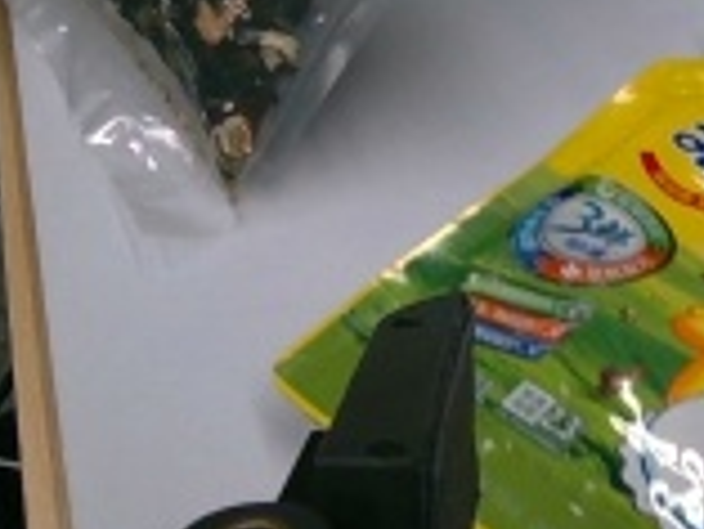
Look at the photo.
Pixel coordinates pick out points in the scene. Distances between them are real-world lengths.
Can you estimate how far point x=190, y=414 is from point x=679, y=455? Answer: Around 12.2 centimeters
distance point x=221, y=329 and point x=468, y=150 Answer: Around 8.9 centimeters
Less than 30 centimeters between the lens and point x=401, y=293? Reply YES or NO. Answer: YES
